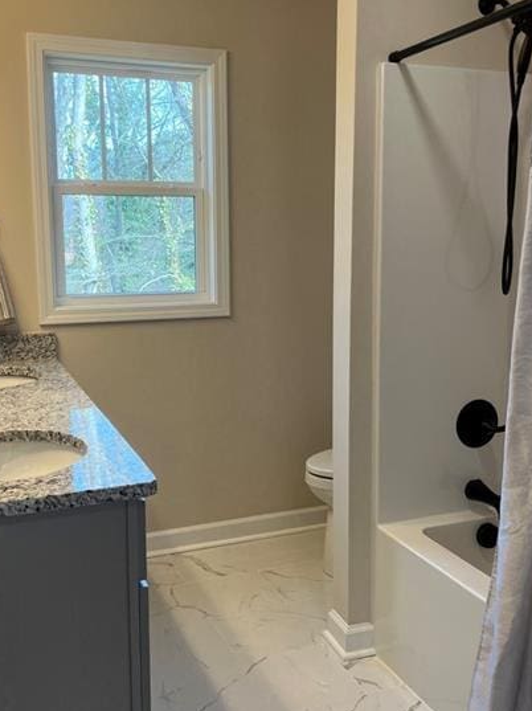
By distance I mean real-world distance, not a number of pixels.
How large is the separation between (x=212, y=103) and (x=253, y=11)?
17.1 inches

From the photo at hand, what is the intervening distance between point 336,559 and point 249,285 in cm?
127

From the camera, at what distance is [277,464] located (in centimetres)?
329

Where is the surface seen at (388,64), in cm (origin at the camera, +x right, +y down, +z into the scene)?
(38, -89, 214)

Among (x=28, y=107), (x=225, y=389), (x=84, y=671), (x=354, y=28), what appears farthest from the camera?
(x=225, y=389)

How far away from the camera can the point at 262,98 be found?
9.88ft

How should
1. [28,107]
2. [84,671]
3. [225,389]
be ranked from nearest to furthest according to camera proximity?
1. [84,671]
2. [28,107]
3. [225,389]

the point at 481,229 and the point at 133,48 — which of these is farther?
the point at 133,48

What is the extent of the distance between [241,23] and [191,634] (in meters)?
2.43

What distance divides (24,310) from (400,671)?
6.22 feet

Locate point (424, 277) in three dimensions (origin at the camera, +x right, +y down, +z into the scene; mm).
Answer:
(511, -253, 2274)

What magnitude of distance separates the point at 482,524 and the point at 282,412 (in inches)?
44.7

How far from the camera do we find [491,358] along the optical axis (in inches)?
94.9

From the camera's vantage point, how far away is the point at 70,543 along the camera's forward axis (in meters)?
1.42

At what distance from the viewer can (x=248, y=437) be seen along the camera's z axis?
3.22m

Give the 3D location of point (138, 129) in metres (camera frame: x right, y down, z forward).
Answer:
(-0.54, -0.96, 2.94)

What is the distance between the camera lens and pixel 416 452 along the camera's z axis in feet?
7.67

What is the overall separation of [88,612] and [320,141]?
7.64ft

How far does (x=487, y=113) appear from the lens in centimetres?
228

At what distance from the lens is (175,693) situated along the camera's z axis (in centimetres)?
218

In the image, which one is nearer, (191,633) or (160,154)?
(191,633)

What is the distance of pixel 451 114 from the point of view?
2.23 meters
